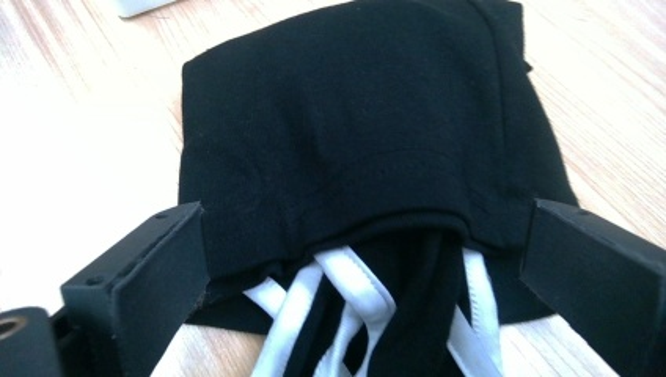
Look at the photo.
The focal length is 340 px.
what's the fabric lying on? the fabric is lying on a light wood-grain surface.
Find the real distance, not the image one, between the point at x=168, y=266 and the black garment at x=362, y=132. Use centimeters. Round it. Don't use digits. seven centimetres
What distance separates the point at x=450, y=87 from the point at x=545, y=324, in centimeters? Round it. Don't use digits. ten centimetres
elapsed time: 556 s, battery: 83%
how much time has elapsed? 556 seconds have elapsed.
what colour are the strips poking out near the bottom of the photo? the strips are white.
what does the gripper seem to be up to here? it looks like it's folding or handling a piece of clothing.
